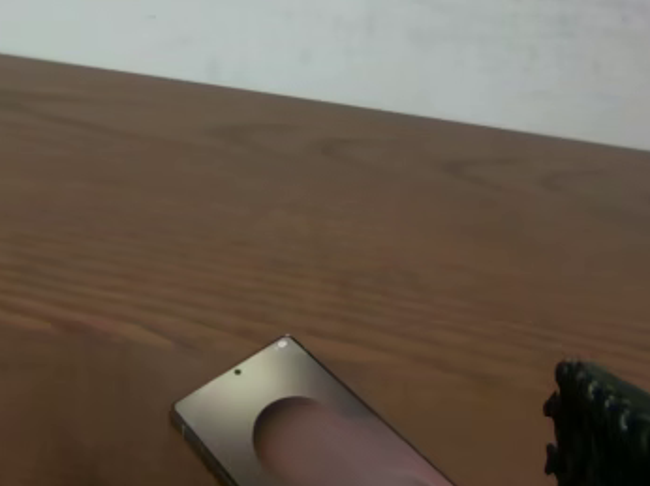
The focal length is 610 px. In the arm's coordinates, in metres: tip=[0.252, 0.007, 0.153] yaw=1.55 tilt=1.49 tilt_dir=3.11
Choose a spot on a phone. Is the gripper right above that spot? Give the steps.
Phone: pixel (305, 453)
Where the gripper would land: below the picture
Offset right in the picture ≈ 0.042 m
Offset up in the picture ≈ 0.102 m
Picture right, in the arm's axes = (cos(yaw), sin(yaw)) = (cos(1.55), sin(1.55)) = (0.021, 1.000)
Picture up, in the arm's axes = (-sin(yaw), cos(yaw)) = (-1.000, 0.021)
Move = offset right × picture right + offset up × picture up = 0.042 × (0.021, 1.000) + 0.102 × (-1.000, 0.021) = (-0.101, 0.044) m
Target = tip + move = (0.252, 0.007) + (-0.101, 0.044) = (0.151, 0.051) m
Length of the move = √((-0.101)² + 0.044²) = 0.110 m
Lined up (within 0.02 m)? 0.110 ≥ 0.02, so no
